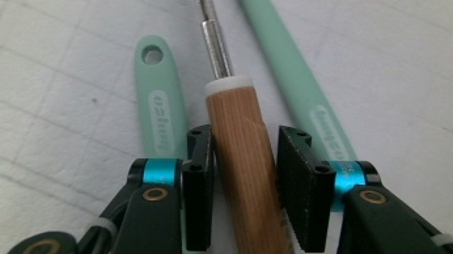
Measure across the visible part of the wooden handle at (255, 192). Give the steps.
Physical size ≈ 1.5 cm
Opposite edges: (226, 199), (275, 188)
Size in the image = √((275 - 226)² + (199 - 188)²) = 50 px
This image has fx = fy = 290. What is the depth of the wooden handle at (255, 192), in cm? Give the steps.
Distance = focal length · physical size / size in the image = 290 · 1.5 / 50 = 8.7 cm
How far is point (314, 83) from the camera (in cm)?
11.1
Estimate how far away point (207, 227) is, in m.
0.074
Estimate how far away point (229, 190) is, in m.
0.086
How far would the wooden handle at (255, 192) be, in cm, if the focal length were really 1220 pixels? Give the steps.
Distance = focal length · physical size / size in the image = 1220 · 1.5 / 50 = 36.6 cm
